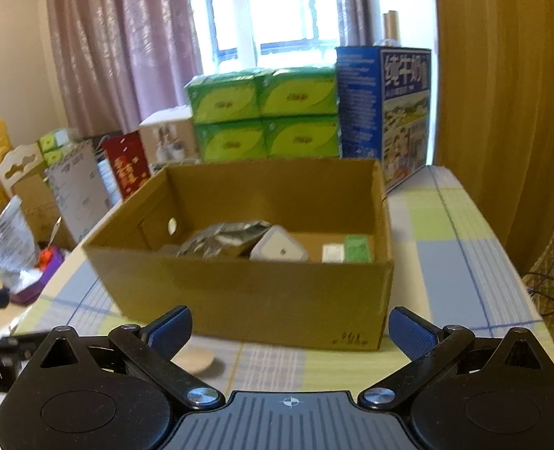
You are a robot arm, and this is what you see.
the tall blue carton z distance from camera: 50.8 centimetres
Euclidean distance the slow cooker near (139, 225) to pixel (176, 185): not in the image
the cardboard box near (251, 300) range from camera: 27.4 centimetres
